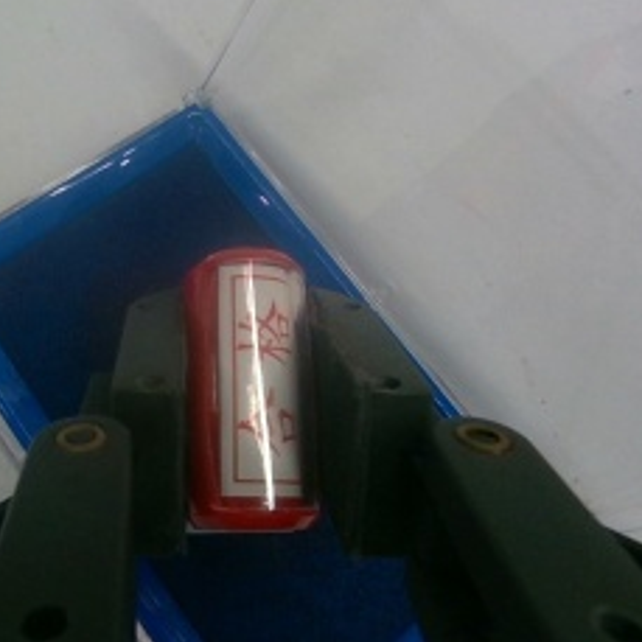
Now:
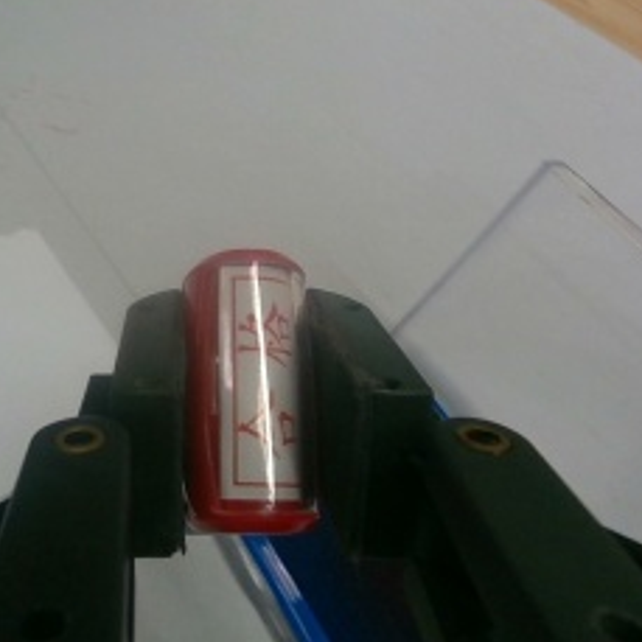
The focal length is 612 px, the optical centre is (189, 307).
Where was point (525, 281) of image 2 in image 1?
[392, 16]
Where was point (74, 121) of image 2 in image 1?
out of view
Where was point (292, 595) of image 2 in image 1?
hidden
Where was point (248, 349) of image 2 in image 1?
moved
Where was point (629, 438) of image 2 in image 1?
[509, 210]
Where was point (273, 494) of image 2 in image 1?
moved
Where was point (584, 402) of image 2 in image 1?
[458, 168]
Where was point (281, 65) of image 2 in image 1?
out of view
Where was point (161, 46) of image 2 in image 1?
out of view
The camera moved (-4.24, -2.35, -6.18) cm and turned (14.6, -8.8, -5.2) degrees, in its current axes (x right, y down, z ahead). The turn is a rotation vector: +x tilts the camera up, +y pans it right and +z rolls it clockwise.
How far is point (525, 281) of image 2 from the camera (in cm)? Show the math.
Same point in image 1: (392, 16)
Lens distortion: small
Corrected for the turn = (392, 16) rotated by (-14.6, 8.8, 5.2) degrees = (500, 200)
Disparity in y = 200 − 281 = -81 px
Pixels from centre = 200 − 307 = -107 px
Depth = (focal length × move down − pixels from centre × move ahead) / disparity = (612 × (-2.35) − (-107) × (-6.18)) / (-81) = (-1438.2 − 661.26) / (-81) = -2099.46 / (-81) = 25.9 cm
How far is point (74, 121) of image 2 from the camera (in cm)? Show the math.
Same point in image 1: out of view, so can't triangulate
Estimated depth ≈ 30.8 cm
